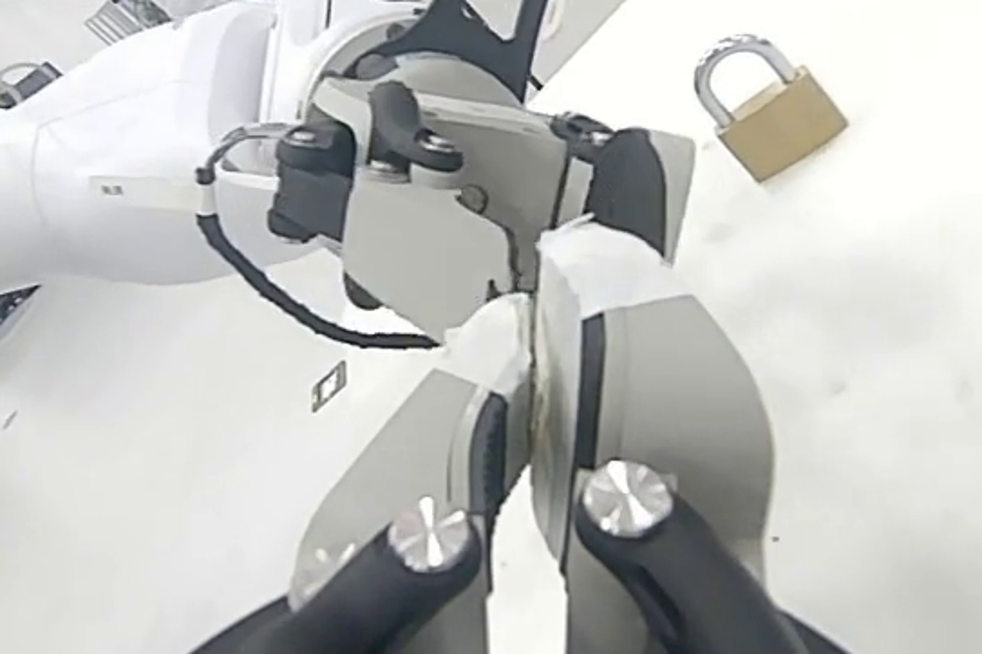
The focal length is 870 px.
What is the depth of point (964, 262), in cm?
27.0
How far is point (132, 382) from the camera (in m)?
4.14
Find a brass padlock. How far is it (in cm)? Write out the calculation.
Position in the image: (793, 118)
Endpoints: (718, 134), (802, 71)
Size in the image = sqrt((802 - 718)^2 + (134 - 71)^2) = 105 px
True size ≈ 4.1 cm
Distance from the camera = focal length * true size / size in the image = 870 * 4.1 / 105 = 34.0 cm
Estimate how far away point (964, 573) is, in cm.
21.1
